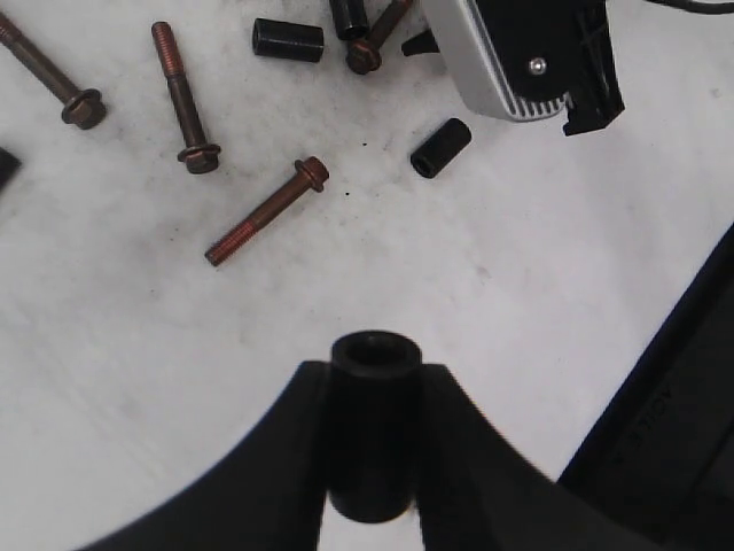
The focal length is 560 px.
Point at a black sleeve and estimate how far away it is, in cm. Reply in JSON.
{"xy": [375, 427], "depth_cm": 10.3}
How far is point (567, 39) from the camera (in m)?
0.21
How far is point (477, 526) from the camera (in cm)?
6.4
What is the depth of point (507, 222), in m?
0.34
